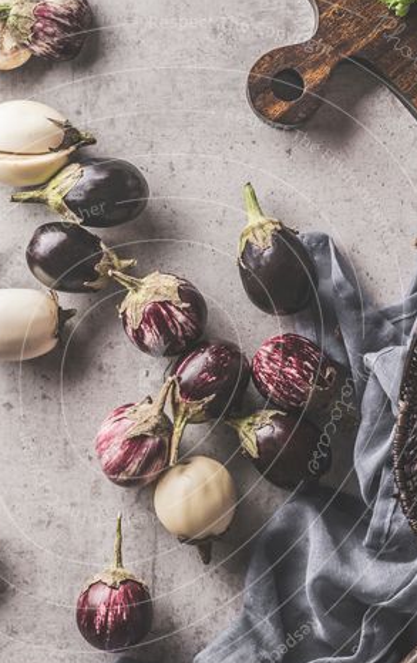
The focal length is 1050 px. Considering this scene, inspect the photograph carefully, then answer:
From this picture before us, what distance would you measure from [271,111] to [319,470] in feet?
1.06

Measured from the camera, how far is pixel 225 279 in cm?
97

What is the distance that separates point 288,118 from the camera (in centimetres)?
96

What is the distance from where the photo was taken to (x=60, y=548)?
95 cm

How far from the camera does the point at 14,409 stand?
3.15 feet

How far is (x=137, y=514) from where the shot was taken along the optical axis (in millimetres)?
946

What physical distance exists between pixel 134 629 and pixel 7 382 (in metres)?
0.25

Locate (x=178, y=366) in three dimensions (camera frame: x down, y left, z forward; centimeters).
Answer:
(3, 3, 92)

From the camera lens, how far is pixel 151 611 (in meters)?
0.93

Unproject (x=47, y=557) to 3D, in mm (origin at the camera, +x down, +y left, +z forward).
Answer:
(208, 148, 947)

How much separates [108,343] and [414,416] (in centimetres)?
29

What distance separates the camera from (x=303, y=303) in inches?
36.8

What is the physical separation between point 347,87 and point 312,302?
7.9 inches

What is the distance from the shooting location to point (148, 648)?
0.94 metres

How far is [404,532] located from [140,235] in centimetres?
36

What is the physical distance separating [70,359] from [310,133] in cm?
30

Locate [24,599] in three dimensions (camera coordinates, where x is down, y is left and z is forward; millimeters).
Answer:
(246, 169, 941)

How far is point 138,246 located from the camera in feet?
3.17
